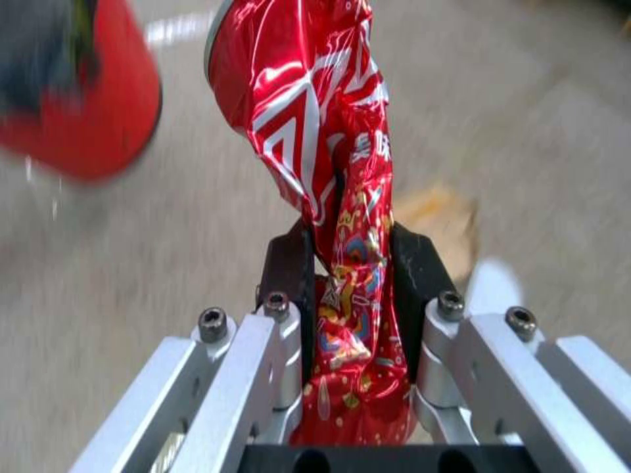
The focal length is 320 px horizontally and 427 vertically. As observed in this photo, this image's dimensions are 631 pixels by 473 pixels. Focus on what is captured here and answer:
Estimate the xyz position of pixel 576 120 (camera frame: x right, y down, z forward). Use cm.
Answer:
(70.8, -23.6, 86.8)

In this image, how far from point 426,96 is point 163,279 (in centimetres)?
68.3

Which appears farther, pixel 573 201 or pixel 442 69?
pixel 442 69

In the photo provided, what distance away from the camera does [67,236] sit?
45.5cm

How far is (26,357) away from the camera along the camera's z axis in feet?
1.220

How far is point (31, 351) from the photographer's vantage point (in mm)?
376

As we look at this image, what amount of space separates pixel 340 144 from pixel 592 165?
937 millimetres

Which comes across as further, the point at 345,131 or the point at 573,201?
the point at 573,201

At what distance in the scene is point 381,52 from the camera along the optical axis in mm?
880

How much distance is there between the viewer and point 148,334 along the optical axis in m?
0.407

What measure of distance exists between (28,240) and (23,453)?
0.728 ft

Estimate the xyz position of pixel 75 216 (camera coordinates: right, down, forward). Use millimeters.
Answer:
(-359, -22, 474)

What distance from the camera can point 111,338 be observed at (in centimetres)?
39.7

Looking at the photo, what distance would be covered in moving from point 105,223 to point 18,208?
0.121 meters

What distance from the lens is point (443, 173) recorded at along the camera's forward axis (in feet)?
2.173

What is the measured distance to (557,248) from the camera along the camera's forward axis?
23.87 inches

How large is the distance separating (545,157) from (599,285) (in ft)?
0.902

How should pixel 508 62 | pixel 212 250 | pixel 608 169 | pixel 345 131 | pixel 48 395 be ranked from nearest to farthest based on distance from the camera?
pixel 345 131, pixel 48 395, pixel 212 250, pixel 608 169, pixel 508 62

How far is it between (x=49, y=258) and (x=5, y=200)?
11.5 centimetres

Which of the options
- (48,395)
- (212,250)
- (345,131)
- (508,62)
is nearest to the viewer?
(345,131)

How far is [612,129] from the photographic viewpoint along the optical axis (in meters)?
0.870

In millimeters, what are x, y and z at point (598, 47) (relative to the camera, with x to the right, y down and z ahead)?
(1018, -510, 1155)

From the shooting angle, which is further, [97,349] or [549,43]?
[549,43]
